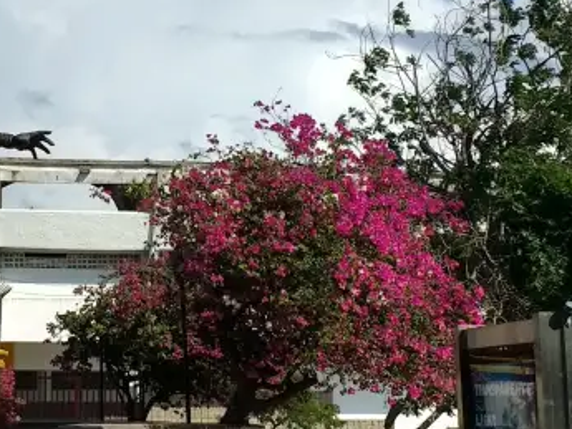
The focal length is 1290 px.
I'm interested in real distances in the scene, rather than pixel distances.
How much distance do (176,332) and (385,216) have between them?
200 inches

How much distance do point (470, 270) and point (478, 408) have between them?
6309mm

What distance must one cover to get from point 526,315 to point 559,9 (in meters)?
4.81

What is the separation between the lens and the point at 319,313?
11296mm

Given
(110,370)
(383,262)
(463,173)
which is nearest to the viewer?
(383,262)

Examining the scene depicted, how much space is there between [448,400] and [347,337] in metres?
2.39

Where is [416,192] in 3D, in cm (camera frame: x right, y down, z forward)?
(124, -21, 1256)

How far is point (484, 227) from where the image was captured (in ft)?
50.5

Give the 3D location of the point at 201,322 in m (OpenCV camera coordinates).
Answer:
(-0.81, 1.03, 12.33)

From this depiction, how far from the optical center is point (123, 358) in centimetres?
1876

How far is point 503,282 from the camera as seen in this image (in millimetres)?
14063

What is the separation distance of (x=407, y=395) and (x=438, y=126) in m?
5.56

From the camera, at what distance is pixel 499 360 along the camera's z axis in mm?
8352

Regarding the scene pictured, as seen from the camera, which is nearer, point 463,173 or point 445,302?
point 445,302

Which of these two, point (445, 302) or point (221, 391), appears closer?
point (445, 302)

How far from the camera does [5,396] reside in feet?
59.6

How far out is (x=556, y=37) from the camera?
55.6 feet

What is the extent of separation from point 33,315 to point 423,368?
2126cm

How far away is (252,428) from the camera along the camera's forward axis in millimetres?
11597

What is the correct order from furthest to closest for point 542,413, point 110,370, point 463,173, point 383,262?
point 110,370 → point 463,173 → point 383,262 → point 542,413

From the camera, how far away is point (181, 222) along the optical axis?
477 inches

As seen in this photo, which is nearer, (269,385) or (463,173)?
(269,385)

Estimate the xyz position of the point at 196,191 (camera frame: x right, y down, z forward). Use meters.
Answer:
(-0.83, -0.21, 11.92)
